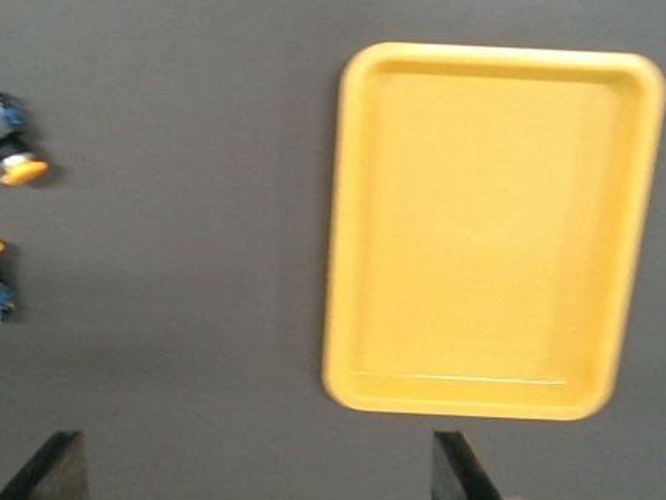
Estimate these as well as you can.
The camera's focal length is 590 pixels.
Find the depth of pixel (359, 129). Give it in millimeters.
499 mm from the camera.
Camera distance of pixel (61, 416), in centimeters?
Approximately 58.8 cm.
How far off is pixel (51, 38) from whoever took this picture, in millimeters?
Depth: 500 mm.
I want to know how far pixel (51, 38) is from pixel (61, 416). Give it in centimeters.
The distance is about 37.0 cm.
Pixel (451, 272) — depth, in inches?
I'd estimate 22.1 in.
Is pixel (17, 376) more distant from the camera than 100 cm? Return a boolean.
False
